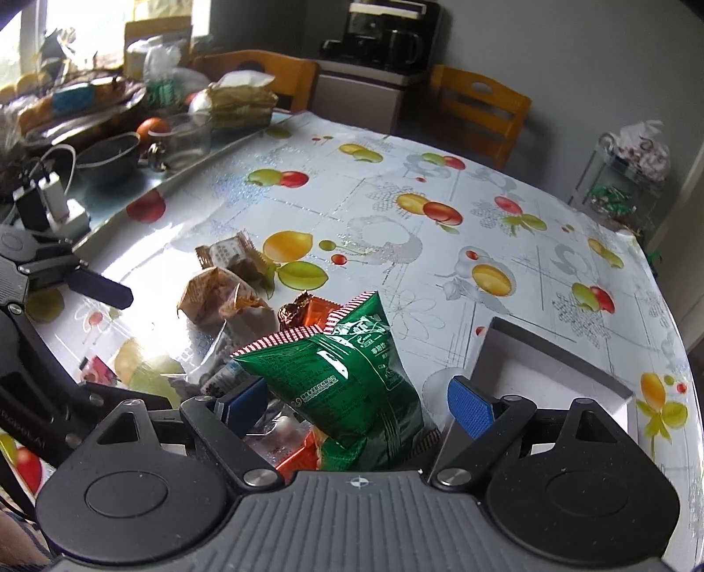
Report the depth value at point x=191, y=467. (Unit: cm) Around 5.3 centimeters.
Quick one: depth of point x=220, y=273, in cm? About 25.3 centimeters.
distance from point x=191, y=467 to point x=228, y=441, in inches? About 0.5 inches.
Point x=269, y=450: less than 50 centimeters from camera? Yes
